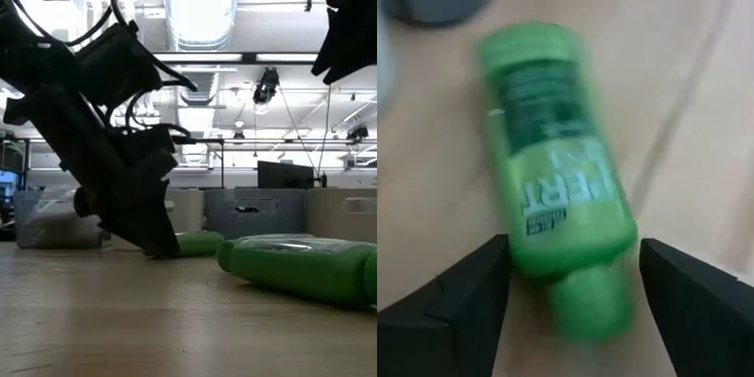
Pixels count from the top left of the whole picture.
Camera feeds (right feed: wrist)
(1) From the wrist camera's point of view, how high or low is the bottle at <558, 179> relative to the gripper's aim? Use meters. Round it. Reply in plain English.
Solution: In the tool frame, the bottle at <558, 179>'s up/down displacement from the approach line is 0.03 meters up.
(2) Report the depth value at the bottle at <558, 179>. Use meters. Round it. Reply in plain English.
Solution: In this image, the depth of the bottle at <558, 179> is roughly 0.09 meters.
